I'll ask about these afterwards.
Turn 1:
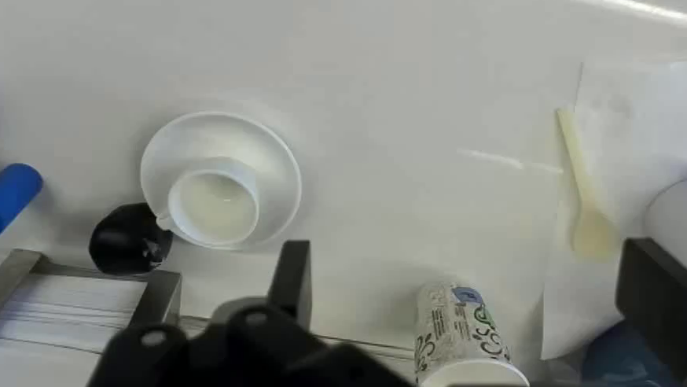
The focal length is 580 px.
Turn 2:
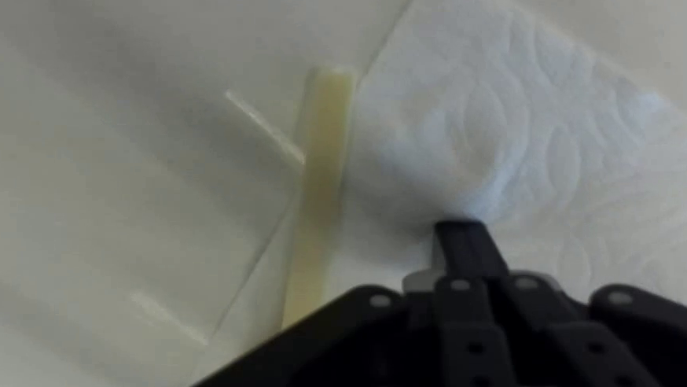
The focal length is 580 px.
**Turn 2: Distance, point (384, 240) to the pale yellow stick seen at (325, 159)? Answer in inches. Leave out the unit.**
1.3

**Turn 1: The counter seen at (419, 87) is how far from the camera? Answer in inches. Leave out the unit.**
16.7

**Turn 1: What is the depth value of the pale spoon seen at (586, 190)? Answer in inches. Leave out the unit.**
18.2

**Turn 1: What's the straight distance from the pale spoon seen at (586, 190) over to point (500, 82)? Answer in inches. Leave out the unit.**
4.8

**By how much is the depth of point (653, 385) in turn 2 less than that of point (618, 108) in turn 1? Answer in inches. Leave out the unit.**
13.5

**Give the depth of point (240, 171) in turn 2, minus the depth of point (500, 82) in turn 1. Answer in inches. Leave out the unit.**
-10.3

